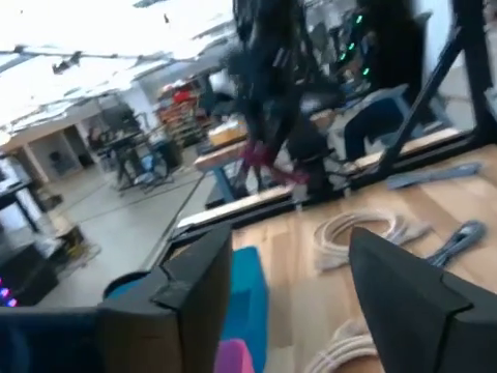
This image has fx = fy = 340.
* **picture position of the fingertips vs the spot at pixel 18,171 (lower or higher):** lower
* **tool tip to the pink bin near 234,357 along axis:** 6.5 inches
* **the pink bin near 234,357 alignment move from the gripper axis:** 1.7 inches to the left, 8.8 inches down
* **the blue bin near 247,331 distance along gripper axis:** 7.3 inches
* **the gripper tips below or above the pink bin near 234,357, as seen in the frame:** above
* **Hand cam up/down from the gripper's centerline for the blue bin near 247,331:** down
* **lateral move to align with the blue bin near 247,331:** 1.2 inches to the left
